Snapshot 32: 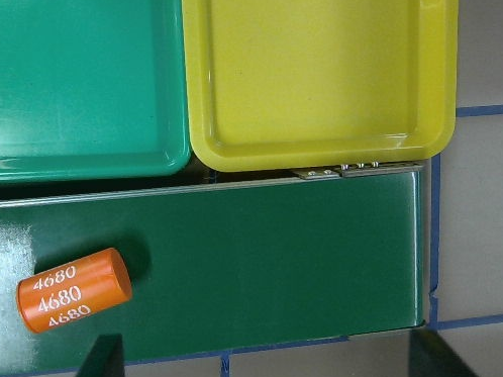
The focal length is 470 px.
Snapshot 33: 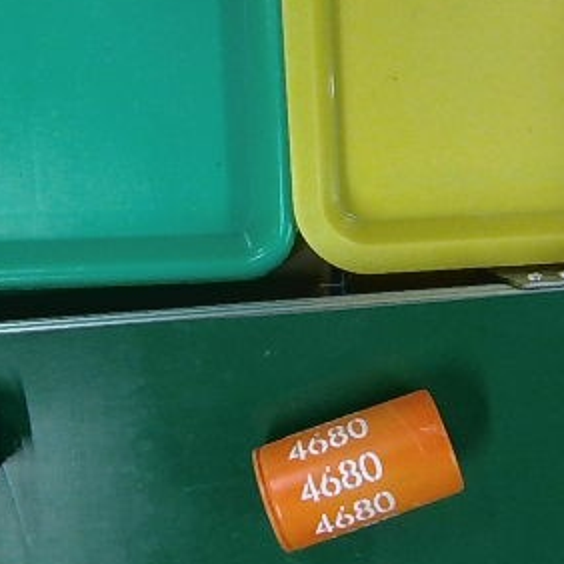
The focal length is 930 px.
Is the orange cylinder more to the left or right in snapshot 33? right
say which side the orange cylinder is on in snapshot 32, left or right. left
